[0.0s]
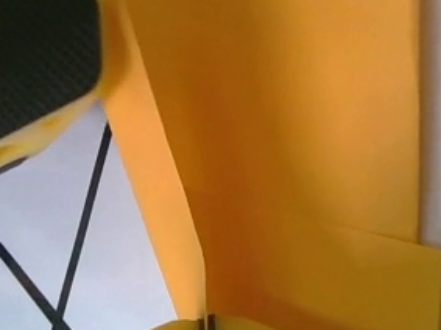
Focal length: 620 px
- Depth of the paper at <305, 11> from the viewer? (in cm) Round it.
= 10
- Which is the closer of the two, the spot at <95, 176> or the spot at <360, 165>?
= spot at <360, 165>
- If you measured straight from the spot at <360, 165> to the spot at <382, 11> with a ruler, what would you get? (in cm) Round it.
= 2
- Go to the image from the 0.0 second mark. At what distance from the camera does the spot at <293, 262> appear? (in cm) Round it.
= 10
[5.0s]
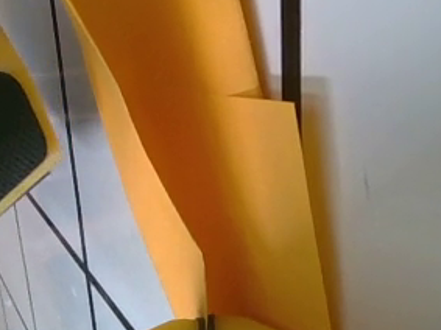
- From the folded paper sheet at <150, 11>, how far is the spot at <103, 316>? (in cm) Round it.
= 12
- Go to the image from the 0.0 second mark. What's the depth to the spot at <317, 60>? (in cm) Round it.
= 10
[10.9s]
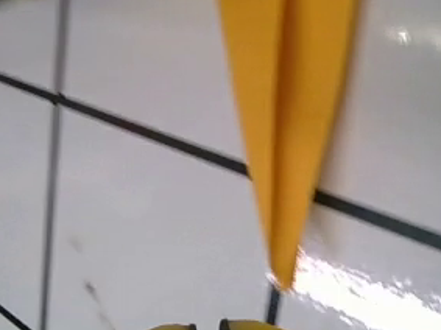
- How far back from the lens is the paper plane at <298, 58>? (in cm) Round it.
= 15
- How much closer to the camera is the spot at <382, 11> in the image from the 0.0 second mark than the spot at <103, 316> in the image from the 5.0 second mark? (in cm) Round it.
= 9
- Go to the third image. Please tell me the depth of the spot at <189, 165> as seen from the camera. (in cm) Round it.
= 18
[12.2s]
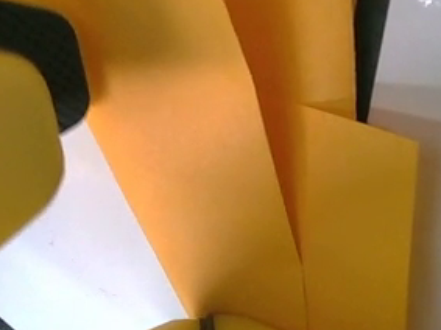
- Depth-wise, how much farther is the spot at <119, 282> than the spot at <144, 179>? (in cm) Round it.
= 2
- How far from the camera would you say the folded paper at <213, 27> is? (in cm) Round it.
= 7
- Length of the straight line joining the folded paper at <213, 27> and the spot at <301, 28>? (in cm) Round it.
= 1
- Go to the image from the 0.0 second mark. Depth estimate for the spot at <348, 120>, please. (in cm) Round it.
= 9
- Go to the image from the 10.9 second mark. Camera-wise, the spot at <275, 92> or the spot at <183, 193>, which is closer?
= spot at <275, 92>
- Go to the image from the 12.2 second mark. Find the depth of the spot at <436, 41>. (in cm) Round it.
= 7
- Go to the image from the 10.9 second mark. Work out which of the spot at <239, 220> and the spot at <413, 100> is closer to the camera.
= spot at <413, 100>
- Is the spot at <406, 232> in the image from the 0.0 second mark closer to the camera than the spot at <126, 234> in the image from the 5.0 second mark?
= Yes
